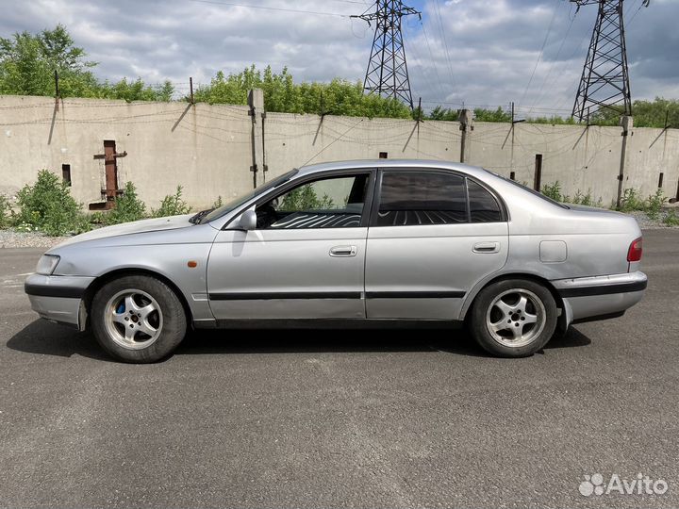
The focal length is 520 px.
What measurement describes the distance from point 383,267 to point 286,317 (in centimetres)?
86

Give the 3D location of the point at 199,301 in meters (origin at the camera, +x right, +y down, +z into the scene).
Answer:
(-1.09, 0.36, 4.03)

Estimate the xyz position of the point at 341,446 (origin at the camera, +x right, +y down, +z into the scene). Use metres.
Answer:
(0.01, 1.08, 2.92)

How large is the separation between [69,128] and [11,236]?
328 centimetres

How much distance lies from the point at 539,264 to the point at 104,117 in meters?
12.2

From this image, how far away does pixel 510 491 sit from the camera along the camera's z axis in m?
2.52

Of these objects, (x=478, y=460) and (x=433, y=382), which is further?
(x=433, y=382)

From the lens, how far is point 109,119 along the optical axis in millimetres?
13109

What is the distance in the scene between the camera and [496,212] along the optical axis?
417cm

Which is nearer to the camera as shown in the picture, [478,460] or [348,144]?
[478,460]

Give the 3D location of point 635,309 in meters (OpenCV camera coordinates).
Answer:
(3.28, 0.61, 5.75)

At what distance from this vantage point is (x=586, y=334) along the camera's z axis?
493 cm

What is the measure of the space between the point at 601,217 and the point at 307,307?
8.20 feet

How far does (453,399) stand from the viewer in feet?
11.5

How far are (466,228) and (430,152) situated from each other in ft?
42.6

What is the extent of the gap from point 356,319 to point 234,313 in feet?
3.18

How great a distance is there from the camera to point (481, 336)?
4176 millimetres

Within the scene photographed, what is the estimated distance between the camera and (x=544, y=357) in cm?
429

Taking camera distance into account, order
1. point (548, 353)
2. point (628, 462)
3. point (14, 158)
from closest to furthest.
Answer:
point (628, 462) < point (548, 353) < point (14, 158)

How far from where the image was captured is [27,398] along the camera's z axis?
11.5 feet

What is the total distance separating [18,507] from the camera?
2396mm

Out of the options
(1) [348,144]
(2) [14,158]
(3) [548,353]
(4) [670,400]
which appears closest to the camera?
(4) [670,400]

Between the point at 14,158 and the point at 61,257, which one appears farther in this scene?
the point at 14,158
